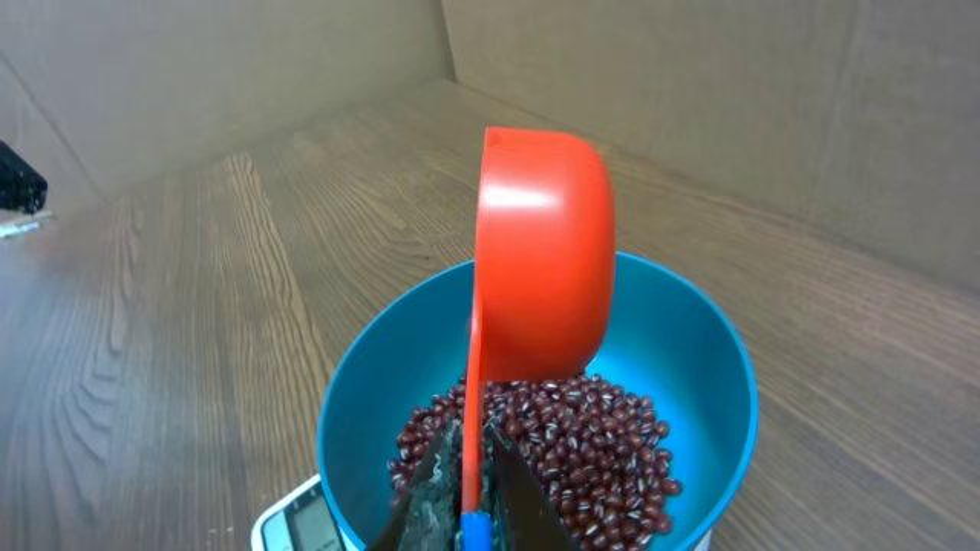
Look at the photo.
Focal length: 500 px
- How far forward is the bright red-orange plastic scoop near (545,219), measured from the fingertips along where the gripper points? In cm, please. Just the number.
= 1.7
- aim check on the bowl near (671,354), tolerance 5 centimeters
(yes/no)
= no
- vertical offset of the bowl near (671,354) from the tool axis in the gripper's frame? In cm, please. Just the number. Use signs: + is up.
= -6.1
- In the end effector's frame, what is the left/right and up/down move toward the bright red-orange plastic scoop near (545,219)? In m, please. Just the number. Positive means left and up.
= -0.011, 0.041
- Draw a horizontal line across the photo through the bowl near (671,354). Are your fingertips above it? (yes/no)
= no
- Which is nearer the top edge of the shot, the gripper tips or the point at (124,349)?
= the point at (124,349)
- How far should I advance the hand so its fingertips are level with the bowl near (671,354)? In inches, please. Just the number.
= 5.0
